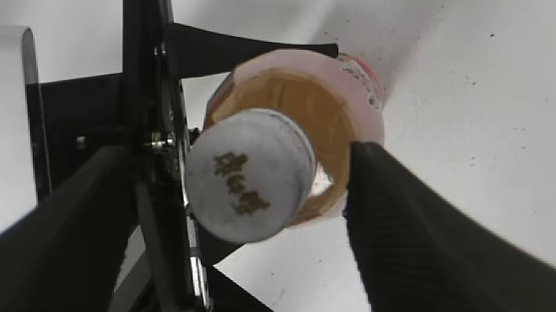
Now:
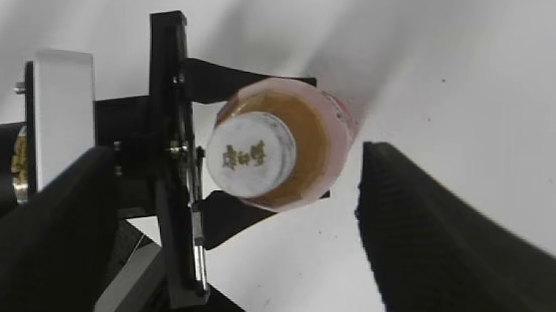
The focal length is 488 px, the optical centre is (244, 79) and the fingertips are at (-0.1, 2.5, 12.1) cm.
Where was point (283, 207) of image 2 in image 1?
[298, 225]
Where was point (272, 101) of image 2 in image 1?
[278, 87]
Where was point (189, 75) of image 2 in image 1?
[172, 45]
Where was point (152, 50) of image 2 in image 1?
[124, 14]
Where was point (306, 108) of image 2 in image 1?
[326, 94]
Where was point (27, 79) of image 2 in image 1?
out of view
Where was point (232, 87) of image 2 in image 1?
[231, 58]
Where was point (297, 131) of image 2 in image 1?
[312, 132]
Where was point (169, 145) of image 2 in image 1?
[150, 138]
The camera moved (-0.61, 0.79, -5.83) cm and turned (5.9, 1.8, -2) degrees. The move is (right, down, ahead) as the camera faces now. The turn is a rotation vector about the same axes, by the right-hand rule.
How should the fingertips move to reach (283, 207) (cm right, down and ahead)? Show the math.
In image 1: (298, 225)
Lens distortion: small
Corrected for the turn = (298, 225) rotated by (-5.9, -1.8, 2) degrees = (278, 283)
Disparity in y = 283 − 207 = 76 px
Pixels from centre = 283 − 79 = 204 px
Depth = (focal length × move down − pixels from centre × move ahead) / disparity = (488 × 0.79 − 204 × (-5.83)) / 76 = (385.52 − (-1189.32)) / 76 = 1574.84 / 76 = 20.7 cm
Right of the camera = (x − centre x) × depth / focal length = (283 − 244) × 20.7 / 488 = 1.7 cm
Down from the camera = (y − centre y) × depth / focal length = (207 − 79) × 20.7 / 488 = 5.4 cm
From the fingertips = (right, down, depth) − fingertips = (1.7, 5.4, 20.7) − (-0.1, 2.5, 12.1) = (1.8, 2.9, 8.6) cm
Would closing now pinch that exact spot? no
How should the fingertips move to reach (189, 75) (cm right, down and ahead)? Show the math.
In image 1: (172, 45)
Lens distortion: small
Corrected for the turn = (172, 45) rotated by (-5.9, -1.8, 2) degrees = (157, 92)
Disparity in x = 157 − 189 = -32 px
Pixels from centre = 157 − 244 = -87 px
Depth = (focal length × move right − pixels from centre × move ahead) / disparity = (488 × (-0.61) − (-87) × (-5.83)) / (-32) = (-297.68 − 507.21) / (-32) = -804.89 / (-32) = 25.2 cm
Right of the camera = (x − centre x) × depth / focal length = (189 − 244) × 25.2 / 488 = -2.8 cm
Down from the camera = (y − centre y) × depth / focal length = (75 − 79) × 25.2 / 488 = -0.2 cm
From the fingertips = (right, down, depth) − fingertips = (-2.8, -0.2, 25.2) − (-0.1, 2.5, 12.1) = (-2.7, -2.7, 13.1) cm
Would closing now pinch that exact spot? no
